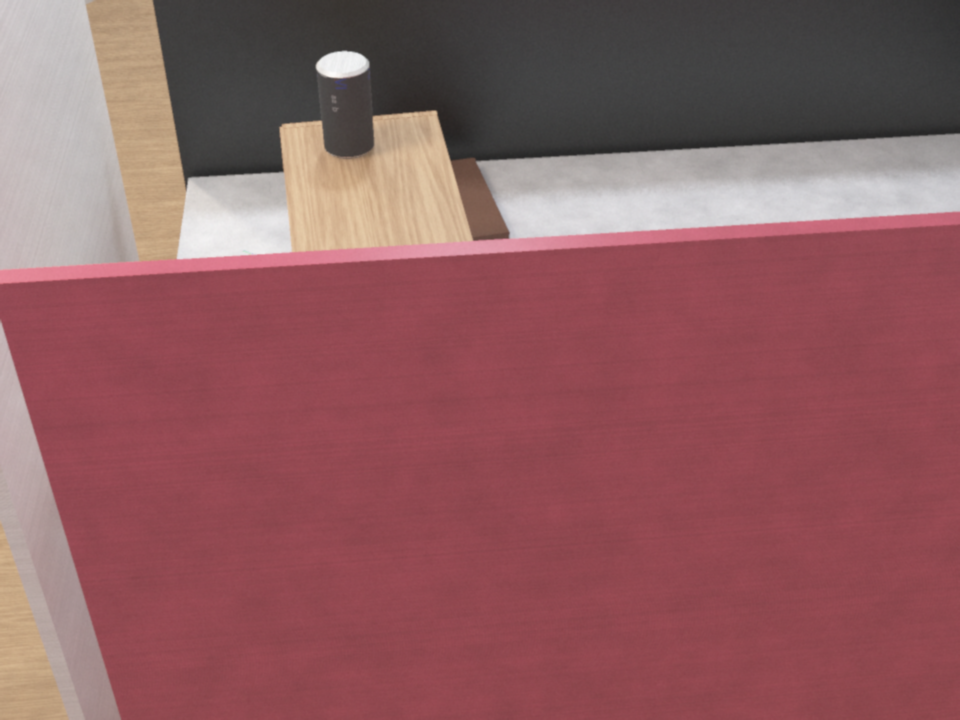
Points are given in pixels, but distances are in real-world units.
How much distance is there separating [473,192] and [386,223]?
565mm

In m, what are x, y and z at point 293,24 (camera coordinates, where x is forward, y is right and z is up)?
(2.083, -0.295, 0.530)

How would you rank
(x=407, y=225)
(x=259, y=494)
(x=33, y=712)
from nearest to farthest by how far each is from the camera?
(x=259, y=494) < (x=407, y=225) < (x=33, y=712)

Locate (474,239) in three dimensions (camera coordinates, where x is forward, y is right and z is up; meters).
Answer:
(2.034, -0.008, 0.186)

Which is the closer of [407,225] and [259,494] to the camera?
[259,494]

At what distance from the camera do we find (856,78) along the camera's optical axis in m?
2.239

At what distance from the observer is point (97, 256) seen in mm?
1995

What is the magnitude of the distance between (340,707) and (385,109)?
106.4cm

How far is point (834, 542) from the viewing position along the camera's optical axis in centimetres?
140.9

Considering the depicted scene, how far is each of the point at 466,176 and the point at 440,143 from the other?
438mm

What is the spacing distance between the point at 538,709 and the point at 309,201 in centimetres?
67.1

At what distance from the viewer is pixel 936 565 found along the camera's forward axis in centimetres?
144.9

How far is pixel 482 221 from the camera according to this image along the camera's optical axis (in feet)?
6.771

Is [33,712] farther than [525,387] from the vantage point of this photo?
Yes

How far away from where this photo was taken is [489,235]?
6.679ft

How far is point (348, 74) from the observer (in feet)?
5.335

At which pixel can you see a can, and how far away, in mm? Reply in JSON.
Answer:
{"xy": [346, 104], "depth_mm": 1649}

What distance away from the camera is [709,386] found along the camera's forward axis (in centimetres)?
125.1
